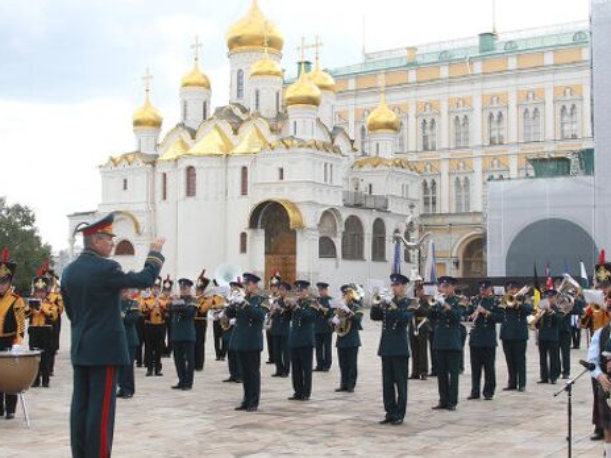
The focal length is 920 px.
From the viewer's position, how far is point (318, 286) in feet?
55.1

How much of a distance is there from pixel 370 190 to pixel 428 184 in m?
7.44

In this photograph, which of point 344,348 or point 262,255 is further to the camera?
point 262,255

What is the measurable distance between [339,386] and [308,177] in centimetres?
3161

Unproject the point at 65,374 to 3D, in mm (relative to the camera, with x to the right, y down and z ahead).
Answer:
(-4403, 2666, 16892)

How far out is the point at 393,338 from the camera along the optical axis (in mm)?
11608

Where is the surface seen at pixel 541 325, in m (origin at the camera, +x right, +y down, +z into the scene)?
(4.14, 1.69, 16.11)

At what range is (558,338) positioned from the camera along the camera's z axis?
1643 cm

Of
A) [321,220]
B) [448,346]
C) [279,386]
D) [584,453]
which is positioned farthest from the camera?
[321,220]

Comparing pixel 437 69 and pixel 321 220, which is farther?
pixel 437 69

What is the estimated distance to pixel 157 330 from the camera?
57.1 ft

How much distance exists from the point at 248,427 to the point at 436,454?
8.56ft

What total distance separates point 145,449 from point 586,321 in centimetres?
683

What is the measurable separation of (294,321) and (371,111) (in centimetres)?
5031

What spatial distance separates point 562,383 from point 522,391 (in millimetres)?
1780

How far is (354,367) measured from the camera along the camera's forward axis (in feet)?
48.2

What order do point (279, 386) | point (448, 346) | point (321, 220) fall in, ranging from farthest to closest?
point (321, 220)
point (279, 386)
point (448, 346)

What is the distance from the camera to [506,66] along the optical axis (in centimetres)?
5935

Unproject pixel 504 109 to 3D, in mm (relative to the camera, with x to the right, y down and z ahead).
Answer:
(12864, -7685, 59434)

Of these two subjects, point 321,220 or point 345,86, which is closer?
point 321,220

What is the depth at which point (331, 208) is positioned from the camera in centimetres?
4791

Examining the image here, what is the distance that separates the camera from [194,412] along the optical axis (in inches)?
480

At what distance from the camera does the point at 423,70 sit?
2455 inches
